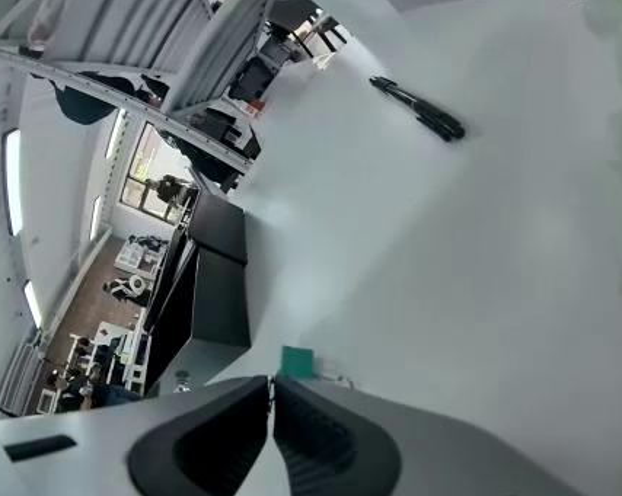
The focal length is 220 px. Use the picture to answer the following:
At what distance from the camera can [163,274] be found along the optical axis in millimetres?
270

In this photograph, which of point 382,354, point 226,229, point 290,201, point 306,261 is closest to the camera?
point 382,354

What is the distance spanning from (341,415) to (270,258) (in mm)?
174

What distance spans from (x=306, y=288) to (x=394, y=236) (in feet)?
0.236

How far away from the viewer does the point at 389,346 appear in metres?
0.097

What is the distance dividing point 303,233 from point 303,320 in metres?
0.080

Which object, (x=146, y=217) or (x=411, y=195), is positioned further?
(x=146, y=217)

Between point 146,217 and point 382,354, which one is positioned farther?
point 146,217

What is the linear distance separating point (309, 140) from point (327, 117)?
3.8cm

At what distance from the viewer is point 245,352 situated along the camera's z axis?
180 millimetres

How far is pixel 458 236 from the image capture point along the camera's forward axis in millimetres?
97

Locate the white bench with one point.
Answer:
(498, 239)

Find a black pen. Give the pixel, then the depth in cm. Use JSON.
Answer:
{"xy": [417, 108], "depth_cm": 14.0}

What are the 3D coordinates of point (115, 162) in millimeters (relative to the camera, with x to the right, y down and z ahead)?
(-3758, -1846, 3225)

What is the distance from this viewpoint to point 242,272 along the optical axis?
251 mm

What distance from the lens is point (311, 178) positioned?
0.753ft

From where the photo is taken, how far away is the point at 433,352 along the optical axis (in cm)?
8.2

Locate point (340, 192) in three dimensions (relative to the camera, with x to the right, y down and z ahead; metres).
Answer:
(0.024, -0.045, 0.180)

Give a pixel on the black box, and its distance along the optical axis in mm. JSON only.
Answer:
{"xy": [214, 290], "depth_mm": 200}

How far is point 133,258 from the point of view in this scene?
3888 millimetres
